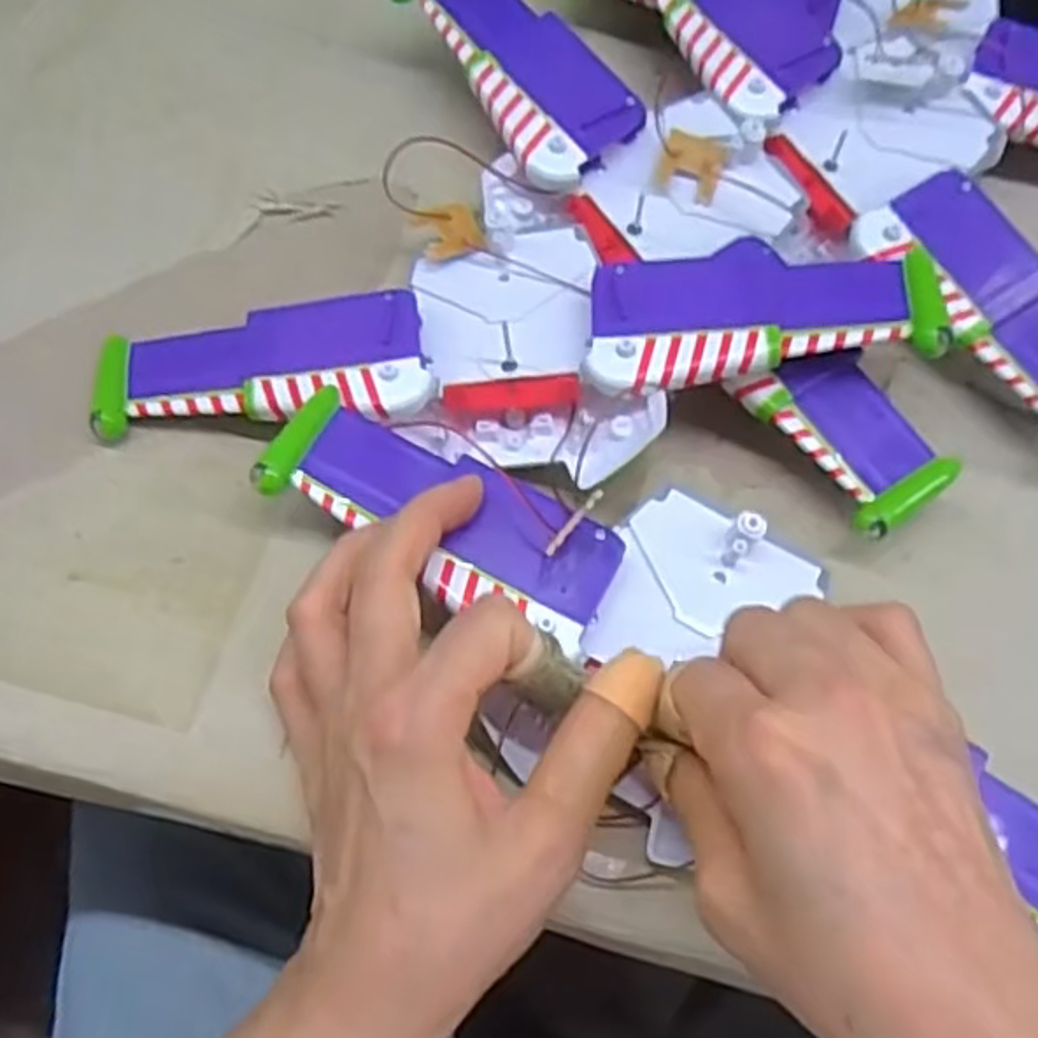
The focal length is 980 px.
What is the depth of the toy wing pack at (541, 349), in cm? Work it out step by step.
Opposite edges: (97, 361), (938, 306)
Actual size ≈ 30.4 cm
Size in the image = √((938 - 97)² + (361 - 306)²) = 843 px
Distance from the camera = focal length × actual size / size in the image = 980 × 30.4 / 843 = 35.3 cm
